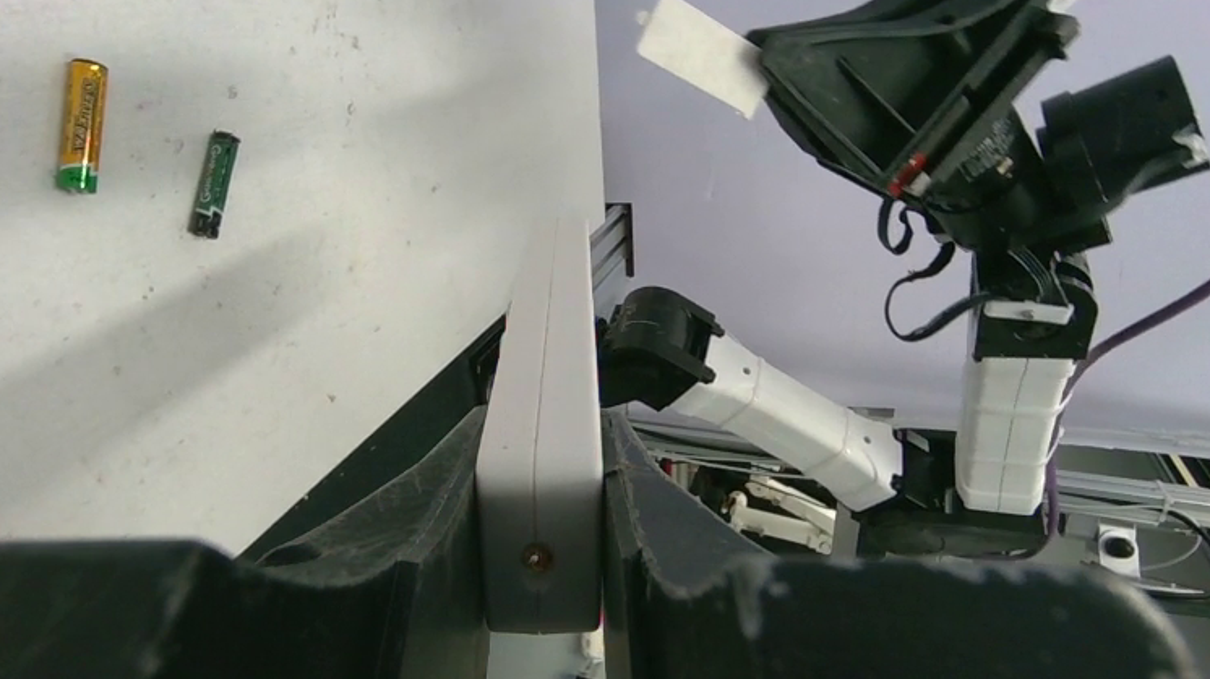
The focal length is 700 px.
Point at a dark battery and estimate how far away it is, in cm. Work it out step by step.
Pixel: (218, 162)
Edges: (202, 235), (225, 134)
Span in pixels = √((225 - 202)² + (235 - 134)²) = 104 px
Actual span ≈ 4.2 cm
Depth = focal length × actual span / span in pixels = 700 × 4.2 / 104 = 28.3 cm
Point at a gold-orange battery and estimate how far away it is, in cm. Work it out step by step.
Pixel: (85, 112)
Edges: (75, 192), (89, 60)
Span in pixels = √((89 - 75)² + (192 - 60)²) = 133 px
Actual span ≈ 4.3 cm
Depth = focal length × actual span / span in pixels = 700 × 4.3 / 133 = 22.6 cm
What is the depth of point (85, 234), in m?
0.238
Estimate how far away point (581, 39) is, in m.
0.656
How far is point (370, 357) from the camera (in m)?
0.400
